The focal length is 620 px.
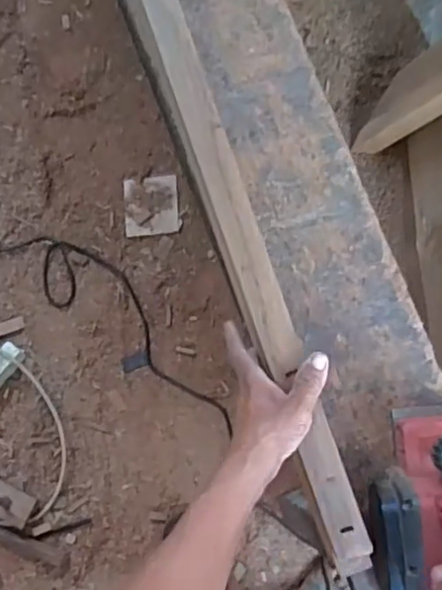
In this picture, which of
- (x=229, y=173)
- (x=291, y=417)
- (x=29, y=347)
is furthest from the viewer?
(x=29, y=347)

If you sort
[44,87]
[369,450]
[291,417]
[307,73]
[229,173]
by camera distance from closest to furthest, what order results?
[291,417]
[229,173]
[369,450]
[307,73]
[44,87]

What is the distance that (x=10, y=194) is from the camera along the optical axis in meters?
1.419

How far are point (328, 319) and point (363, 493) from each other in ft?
0.661

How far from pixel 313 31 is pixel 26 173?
26.92 inches

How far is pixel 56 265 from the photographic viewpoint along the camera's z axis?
4.530 feet

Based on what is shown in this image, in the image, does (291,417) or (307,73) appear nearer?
(291,417)

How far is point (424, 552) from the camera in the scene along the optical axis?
23.22 inches

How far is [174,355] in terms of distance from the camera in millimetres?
1327

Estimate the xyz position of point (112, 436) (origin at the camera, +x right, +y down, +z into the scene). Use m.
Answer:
(-0.236, 0.306, 1.300)

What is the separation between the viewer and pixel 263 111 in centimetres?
76.0

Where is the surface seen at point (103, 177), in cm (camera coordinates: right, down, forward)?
(-26.6, -26.2, 141.1)

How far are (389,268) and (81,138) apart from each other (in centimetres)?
94.0

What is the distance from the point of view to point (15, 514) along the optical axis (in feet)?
4.073

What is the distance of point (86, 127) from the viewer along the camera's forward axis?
1.448 m

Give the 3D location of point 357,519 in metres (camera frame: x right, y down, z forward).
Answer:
(0.128, 0.210, 0.563)

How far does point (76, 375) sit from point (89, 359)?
0.044m

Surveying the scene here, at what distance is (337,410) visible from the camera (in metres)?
0.701

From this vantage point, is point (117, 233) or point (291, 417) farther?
point (117, 233)

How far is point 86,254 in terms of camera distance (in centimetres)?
138.6

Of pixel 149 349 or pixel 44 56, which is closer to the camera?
pixel 149 349

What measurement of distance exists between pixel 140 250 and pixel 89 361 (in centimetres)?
27.1

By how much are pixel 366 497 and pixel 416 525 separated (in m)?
0.087
